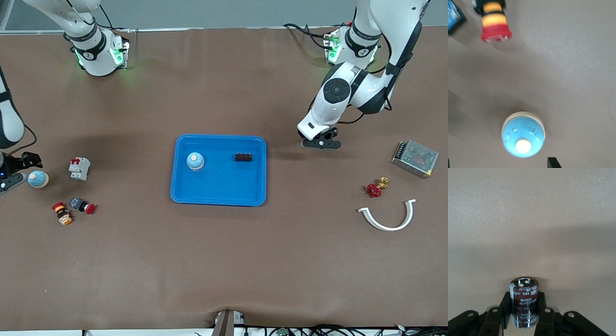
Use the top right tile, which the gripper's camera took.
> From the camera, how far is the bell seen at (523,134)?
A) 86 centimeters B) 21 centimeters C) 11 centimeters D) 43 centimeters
B)
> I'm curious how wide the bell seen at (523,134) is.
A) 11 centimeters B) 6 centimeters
B)
